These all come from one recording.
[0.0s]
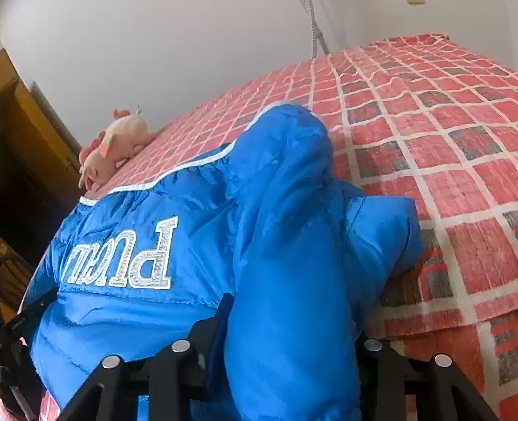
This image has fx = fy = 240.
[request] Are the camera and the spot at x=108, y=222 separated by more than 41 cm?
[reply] no
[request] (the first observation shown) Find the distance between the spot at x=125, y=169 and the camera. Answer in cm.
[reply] 68.4 cm
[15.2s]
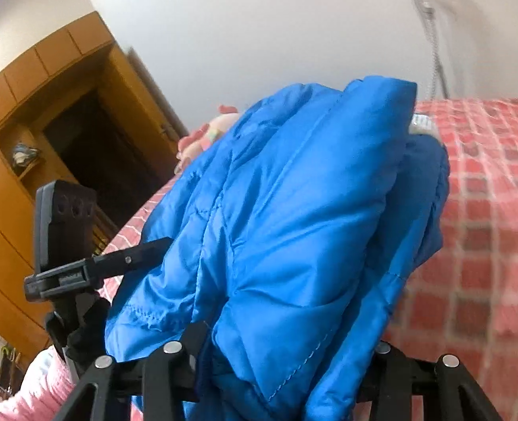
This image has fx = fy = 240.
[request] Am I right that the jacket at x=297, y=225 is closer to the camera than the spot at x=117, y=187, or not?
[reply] yes
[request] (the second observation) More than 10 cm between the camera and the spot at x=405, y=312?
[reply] yes
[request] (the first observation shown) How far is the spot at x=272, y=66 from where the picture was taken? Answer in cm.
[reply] 100.1 cm
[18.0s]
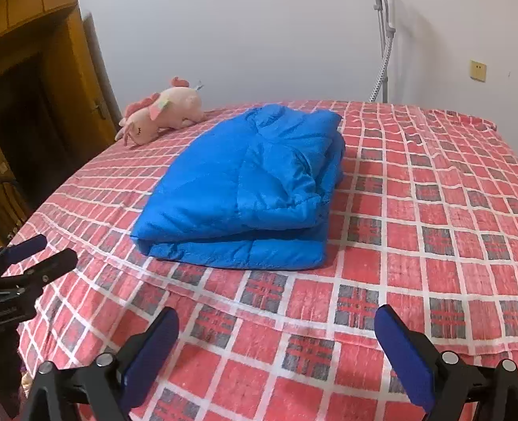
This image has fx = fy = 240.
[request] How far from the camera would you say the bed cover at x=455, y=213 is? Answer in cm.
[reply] 25.9 cm
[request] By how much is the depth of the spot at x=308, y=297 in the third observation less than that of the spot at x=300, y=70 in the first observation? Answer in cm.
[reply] 32.0 cm
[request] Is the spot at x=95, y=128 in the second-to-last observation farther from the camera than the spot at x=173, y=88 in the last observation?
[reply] yes
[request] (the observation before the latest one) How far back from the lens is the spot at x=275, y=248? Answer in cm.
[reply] 8.8 cm
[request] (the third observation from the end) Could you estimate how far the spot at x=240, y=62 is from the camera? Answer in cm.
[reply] 101.1 cm
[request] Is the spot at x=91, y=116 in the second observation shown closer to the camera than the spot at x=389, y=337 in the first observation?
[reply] no
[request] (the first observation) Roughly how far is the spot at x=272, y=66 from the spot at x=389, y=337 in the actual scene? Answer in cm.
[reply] 117.2 cm
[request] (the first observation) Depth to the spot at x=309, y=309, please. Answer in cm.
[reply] 6.7 cm
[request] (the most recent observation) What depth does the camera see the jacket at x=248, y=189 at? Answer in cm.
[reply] 22.1 cm
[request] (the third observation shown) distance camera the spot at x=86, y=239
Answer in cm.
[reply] 38.2 cm
